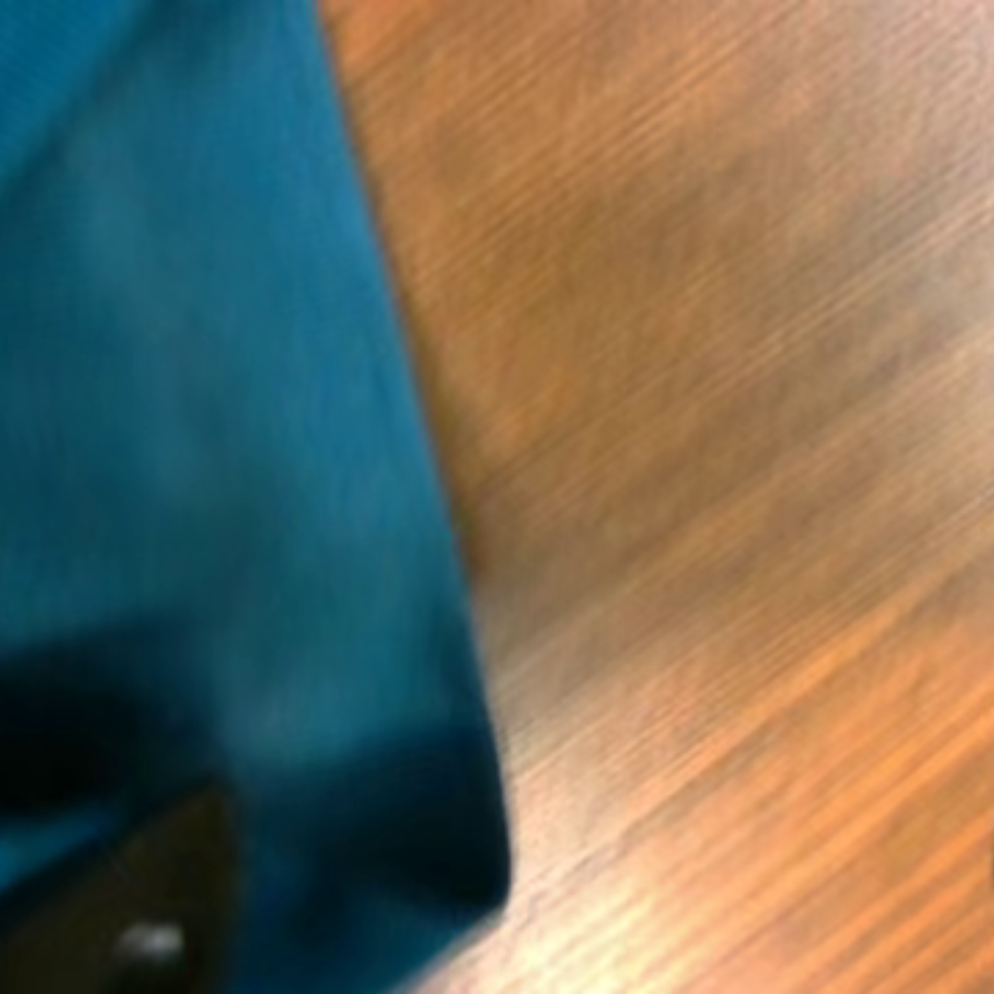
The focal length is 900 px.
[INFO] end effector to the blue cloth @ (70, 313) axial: 5cm
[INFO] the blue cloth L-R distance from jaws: 8cm to the left
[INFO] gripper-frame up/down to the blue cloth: 4cm up
